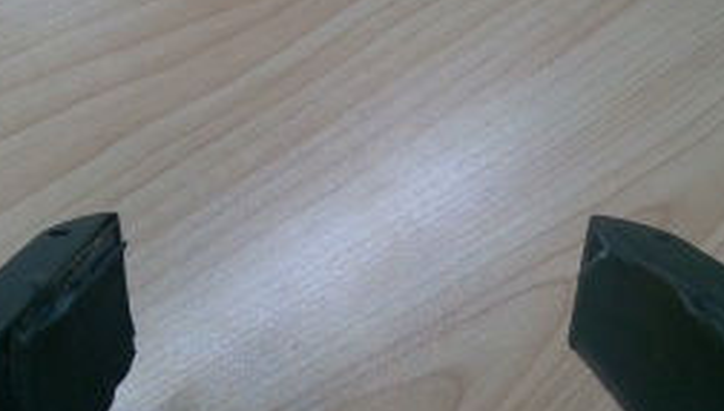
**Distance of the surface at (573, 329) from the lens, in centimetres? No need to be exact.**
11 cm.

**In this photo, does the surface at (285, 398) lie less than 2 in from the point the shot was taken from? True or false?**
False.

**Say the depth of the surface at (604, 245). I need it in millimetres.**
98 mm.

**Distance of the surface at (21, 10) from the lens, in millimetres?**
178 mm.

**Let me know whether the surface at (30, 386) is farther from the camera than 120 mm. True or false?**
False.

